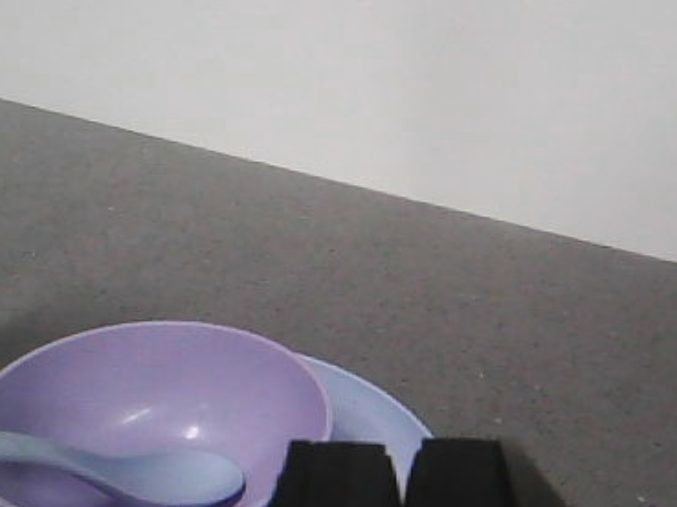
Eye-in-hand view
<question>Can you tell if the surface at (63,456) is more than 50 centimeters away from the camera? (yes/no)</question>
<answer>no</answer>
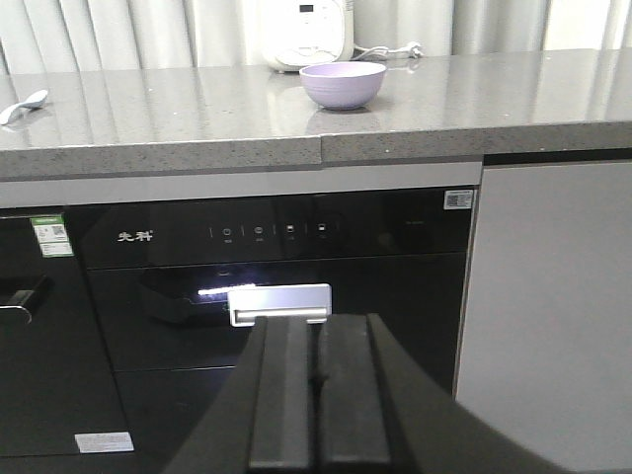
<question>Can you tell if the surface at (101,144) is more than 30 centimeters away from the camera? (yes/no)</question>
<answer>yes</answer>
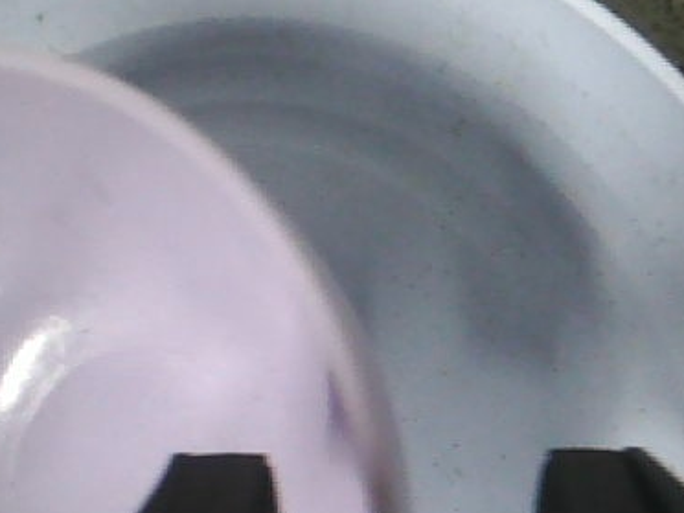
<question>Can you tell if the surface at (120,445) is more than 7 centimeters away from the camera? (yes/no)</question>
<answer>yes</answer>
